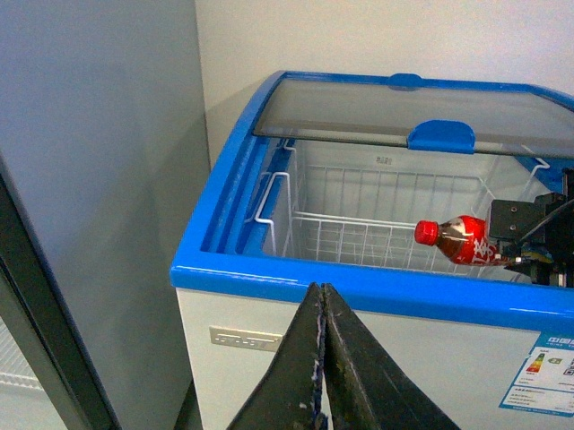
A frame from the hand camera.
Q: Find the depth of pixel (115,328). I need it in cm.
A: about 53 centimeters
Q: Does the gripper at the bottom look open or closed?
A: It looks closed.
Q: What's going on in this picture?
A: A dark robot gripper at the right is by a bottle with a red cap and label inside a white chest freezer with a blue rim, while another dark pointed gripper shows at the bottom edge.
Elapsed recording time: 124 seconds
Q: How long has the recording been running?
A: It has been running for 124 seconds.
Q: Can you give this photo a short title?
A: Bottle in a blue-rimmed chest freezer
